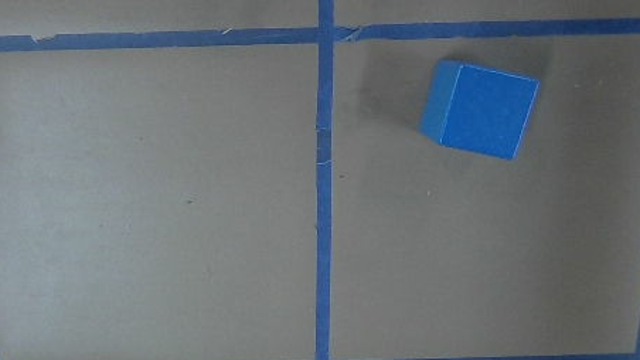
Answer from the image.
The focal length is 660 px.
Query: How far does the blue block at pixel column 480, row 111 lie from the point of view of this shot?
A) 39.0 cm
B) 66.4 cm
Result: A) 39.0 cm
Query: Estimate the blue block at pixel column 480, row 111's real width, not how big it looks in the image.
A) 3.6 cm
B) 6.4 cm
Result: B) 6.4 cm
